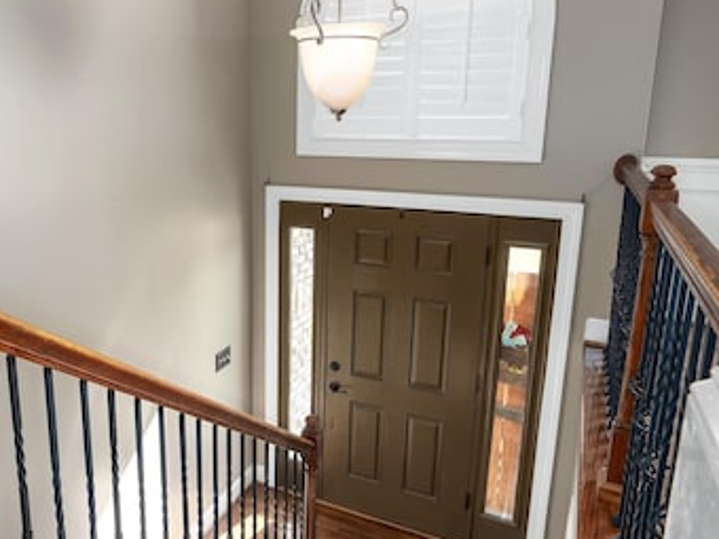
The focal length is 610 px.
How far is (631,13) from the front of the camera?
3276 millimetres

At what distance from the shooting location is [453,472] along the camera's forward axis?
13.4 feet

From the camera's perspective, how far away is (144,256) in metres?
3.12

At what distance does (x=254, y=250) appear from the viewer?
4209mm

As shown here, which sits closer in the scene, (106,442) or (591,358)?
(106,442)

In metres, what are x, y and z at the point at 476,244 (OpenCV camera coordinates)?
(0.65, -0.15, 3.76)

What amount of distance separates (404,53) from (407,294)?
4.81ft

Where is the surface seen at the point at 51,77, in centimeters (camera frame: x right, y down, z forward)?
(-130, -82, 236)

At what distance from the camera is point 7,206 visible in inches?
87.2

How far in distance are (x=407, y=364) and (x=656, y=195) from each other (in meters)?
2.59

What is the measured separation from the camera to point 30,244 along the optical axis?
2357mm

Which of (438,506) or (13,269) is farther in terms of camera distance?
(438,506)

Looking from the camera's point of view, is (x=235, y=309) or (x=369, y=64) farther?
(x=235, y=309)

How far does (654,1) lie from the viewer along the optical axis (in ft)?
10.7

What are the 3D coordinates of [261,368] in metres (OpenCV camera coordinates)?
(-0.74, 0.73, 4.39)

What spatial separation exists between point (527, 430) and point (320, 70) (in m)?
2.67

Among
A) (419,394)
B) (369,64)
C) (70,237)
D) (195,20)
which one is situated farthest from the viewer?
(419,394)

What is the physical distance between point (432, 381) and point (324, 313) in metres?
0.82

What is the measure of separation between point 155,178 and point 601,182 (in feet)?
7.77

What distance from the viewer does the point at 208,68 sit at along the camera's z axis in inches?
138

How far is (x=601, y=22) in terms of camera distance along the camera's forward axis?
3.31 meters

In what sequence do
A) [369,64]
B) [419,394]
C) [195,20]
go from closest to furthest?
[369,64], [195,20], [419,394]

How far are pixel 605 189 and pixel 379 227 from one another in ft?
4.08
